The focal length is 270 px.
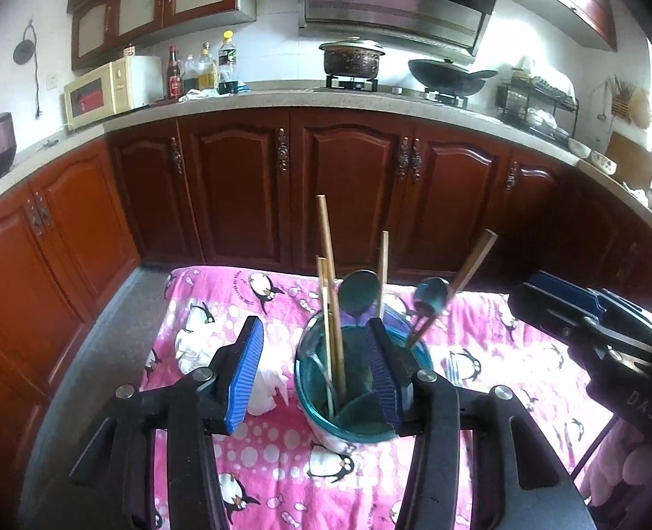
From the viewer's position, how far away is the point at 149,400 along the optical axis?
0.06 meters

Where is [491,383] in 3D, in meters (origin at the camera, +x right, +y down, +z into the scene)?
(0.241, 0.170, 0.308)

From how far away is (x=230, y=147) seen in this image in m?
0.81

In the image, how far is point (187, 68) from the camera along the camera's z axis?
0.85 m

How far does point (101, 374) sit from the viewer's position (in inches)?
28.29

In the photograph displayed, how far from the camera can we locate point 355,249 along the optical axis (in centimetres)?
106.5

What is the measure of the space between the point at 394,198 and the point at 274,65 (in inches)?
36.12

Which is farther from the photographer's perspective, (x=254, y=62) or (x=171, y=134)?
(x=254, y=62)

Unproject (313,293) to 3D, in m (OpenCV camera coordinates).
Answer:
(-0.017, 0.039, 0.372)

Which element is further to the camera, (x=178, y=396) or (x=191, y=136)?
(x=191, y=136)

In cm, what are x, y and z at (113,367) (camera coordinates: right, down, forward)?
(-82.6, 40.9, 75.8)

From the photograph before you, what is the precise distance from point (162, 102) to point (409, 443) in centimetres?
137.7

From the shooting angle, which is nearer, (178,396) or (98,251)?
(178,396)

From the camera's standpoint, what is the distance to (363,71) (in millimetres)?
794

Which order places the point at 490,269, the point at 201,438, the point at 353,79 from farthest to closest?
1. the point at 490,269
2. the point at 353,79
3. the point at 201,438

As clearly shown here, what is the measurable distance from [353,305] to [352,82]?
3.289 ft

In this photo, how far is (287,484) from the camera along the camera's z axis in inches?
8.28

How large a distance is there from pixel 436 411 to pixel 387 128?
85.7 cm

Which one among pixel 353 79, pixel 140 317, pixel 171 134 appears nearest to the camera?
pixel 171 134

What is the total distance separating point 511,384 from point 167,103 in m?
1.29

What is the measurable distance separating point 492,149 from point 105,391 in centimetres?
167.2

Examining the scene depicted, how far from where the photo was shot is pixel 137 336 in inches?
34.99

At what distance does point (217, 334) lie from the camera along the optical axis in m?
0.33
